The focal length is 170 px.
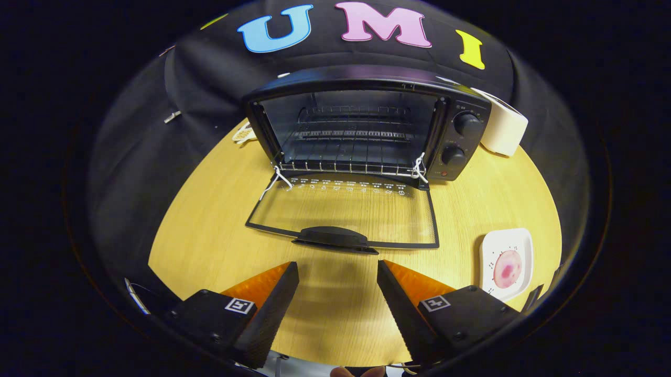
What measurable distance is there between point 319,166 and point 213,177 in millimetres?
332

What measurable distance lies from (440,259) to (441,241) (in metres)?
0.032

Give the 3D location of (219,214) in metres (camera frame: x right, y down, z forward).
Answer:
(-0.252, 0.046, 0.294)

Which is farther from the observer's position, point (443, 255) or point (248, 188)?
point (248, 188)

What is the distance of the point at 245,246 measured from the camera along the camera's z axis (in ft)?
0.803

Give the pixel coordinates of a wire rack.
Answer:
(348, 157)

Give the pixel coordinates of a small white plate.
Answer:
(519, 243)

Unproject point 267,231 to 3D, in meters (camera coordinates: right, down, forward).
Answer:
(-0.114, 0.065, 0.248)

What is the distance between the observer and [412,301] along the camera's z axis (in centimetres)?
7.5

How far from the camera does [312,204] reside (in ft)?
0.926

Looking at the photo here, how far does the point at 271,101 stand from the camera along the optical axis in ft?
0.690

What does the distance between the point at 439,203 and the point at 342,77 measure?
26.4 cm

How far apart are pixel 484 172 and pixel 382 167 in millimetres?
265

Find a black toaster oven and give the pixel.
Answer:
(367, 125)

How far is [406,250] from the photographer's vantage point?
0.222 m

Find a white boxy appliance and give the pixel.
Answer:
[504, 128]

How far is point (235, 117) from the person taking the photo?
64.2 centimetres

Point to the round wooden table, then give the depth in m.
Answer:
(209,230), 0.272 m

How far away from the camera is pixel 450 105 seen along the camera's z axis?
14.7 cm

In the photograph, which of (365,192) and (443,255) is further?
(365,192)

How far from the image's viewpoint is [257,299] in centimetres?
7.7

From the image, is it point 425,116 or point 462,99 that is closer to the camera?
point 462,99
